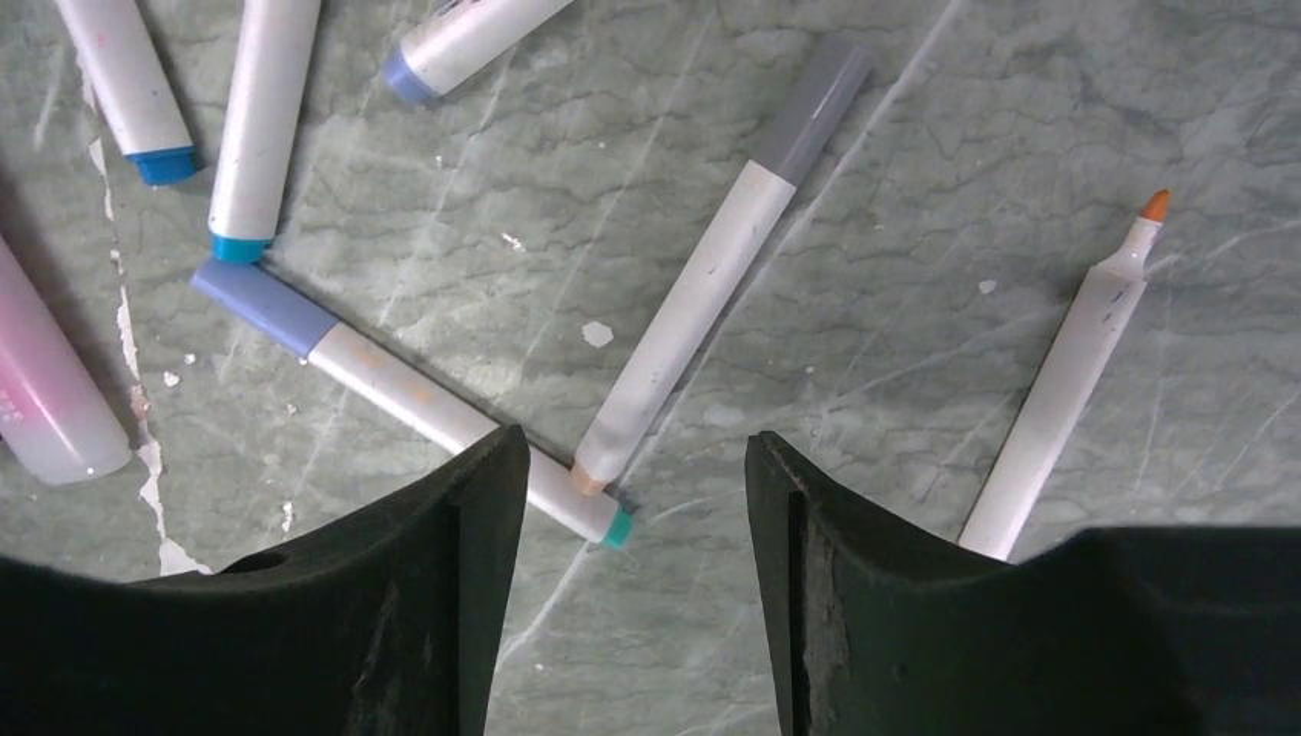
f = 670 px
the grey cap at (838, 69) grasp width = 0.5 inches
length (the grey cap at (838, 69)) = 1.2 inches
